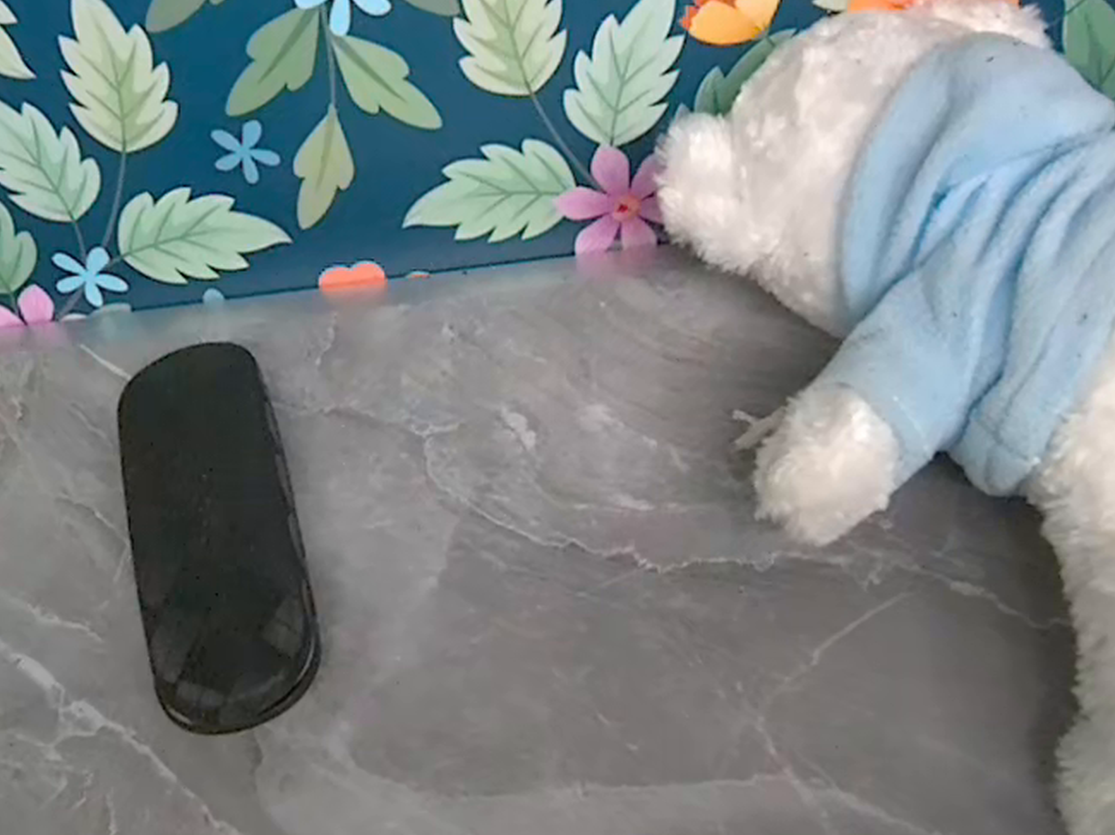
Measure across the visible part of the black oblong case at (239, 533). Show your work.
Physical size ~ 6.1 cm
Opposite edges: (130, 554), (300, 523)
Size in pixels = sqrt((300 - 130)**2 + (554 - 523)**2) = 173 px
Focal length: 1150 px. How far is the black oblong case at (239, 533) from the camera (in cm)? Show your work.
Depth = focal length * physical size / size in pixels = 1150 * 6.1 / 173 = 40.5 cm
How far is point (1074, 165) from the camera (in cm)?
35.3
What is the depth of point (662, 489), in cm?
43.8
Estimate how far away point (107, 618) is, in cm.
43.4
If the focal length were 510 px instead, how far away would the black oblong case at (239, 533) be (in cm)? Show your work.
Depth = focal length * physical size / size in pixels = 510 * 6.1 / 173 = 18.0 cm
